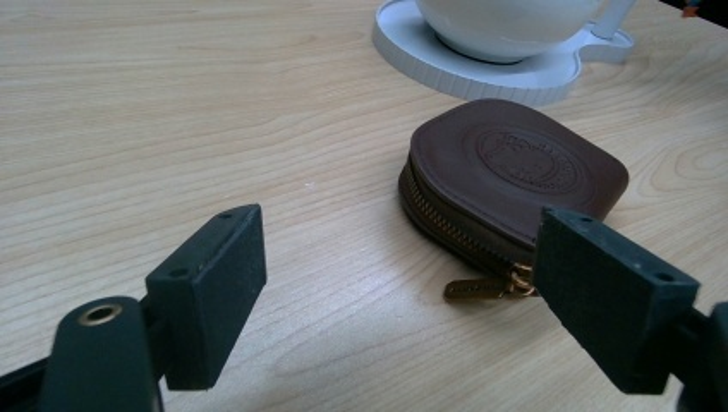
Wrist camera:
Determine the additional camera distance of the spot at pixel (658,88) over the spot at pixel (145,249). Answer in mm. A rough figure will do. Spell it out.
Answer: One hundred seventy-nine millimetres
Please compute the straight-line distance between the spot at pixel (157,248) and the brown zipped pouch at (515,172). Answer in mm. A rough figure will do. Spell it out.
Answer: One hundred fifty millimetres
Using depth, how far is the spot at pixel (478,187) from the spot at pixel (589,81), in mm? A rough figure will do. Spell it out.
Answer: Two hundred thirty-seven millimetres
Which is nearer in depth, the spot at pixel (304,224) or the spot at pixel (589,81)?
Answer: The spot at pixel (304,224)
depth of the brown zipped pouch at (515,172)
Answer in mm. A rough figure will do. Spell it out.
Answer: One hundred sixty millimetres
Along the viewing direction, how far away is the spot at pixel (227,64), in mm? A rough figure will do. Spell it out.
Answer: Two hundred forty-three millimetres
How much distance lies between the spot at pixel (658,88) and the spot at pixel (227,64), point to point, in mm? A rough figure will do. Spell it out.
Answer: Three hundred fifty-five millimetres
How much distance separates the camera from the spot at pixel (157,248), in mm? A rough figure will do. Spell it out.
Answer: One hundred forty-four millimetres
